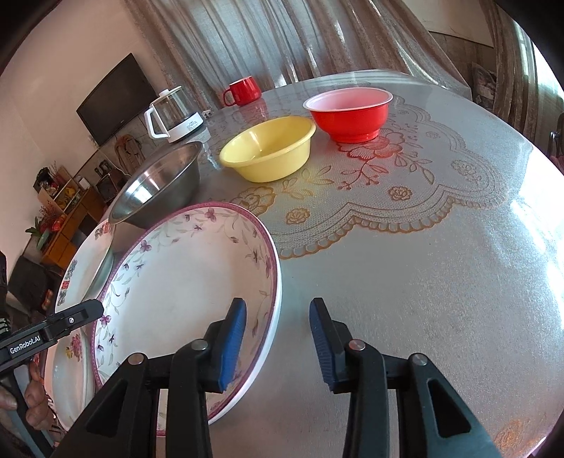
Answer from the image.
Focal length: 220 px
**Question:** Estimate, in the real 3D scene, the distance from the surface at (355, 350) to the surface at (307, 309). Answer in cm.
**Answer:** 7

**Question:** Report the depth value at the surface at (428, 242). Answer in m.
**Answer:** 0.13

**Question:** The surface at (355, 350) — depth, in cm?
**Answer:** 7

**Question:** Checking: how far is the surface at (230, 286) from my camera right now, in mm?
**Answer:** 157

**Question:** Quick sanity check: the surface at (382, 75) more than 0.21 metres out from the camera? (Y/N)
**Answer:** Y

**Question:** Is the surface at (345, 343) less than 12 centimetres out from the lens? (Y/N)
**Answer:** Y

